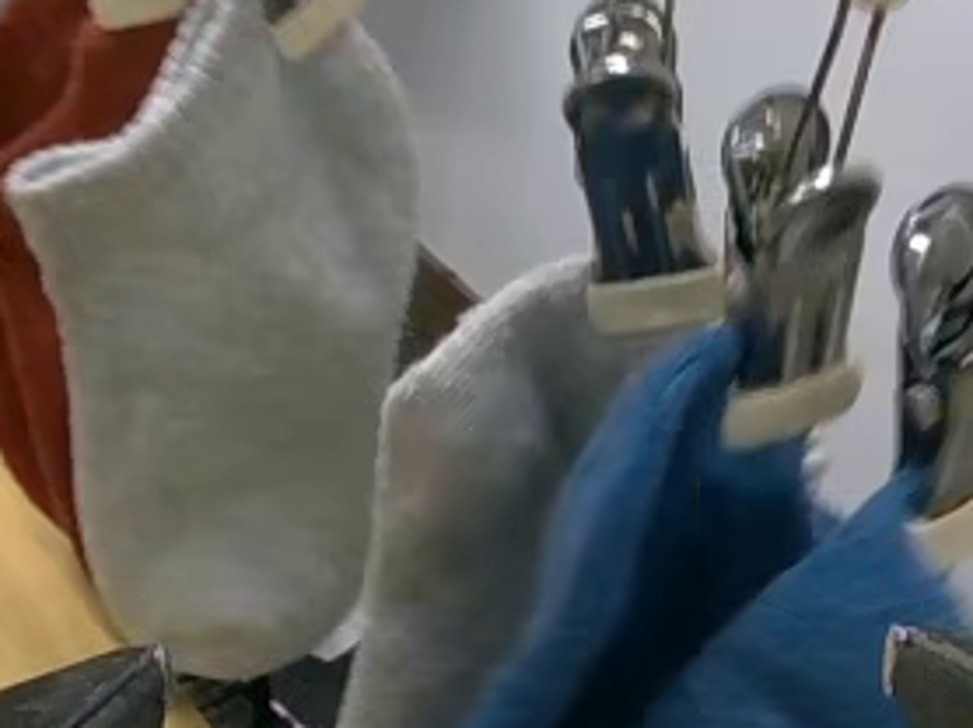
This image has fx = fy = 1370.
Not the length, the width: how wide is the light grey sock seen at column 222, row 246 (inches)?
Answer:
3.4in.
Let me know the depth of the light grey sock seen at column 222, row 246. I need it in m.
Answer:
0.307m.
